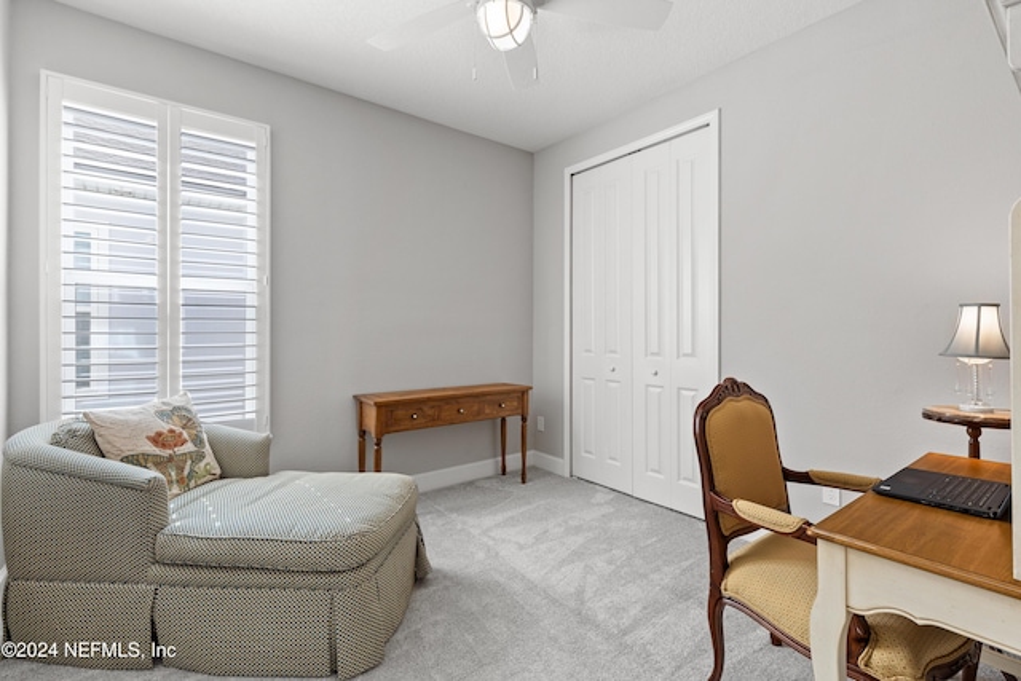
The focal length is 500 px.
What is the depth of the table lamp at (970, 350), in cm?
179.3
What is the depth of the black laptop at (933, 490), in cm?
127.2
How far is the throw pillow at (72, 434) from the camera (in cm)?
193.5
